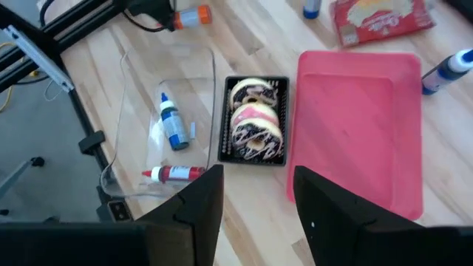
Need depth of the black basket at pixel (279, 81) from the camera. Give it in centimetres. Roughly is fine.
42 centimetres
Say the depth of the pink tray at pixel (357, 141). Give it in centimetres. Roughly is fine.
42 centimetres
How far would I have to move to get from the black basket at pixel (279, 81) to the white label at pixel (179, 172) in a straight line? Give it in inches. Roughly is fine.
9 inches
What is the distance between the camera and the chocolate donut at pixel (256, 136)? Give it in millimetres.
376 millimetres
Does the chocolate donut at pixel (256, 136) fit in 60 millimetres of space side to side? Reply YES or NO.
NO
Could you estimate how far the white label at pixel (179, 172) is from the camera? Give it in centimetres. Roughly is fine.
43 centimetres
